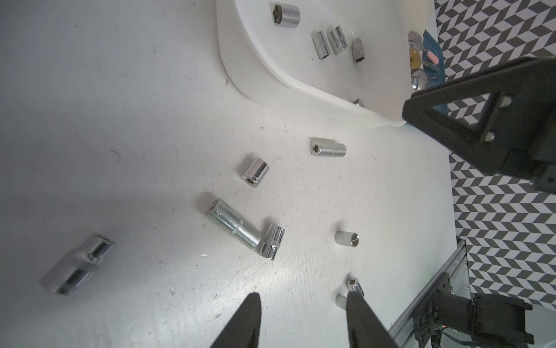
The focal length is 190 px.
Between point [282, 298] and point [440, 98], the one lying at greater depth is point [282, 298].
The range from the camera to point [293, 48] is 237mm.
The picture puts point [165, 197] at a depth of 145mm.
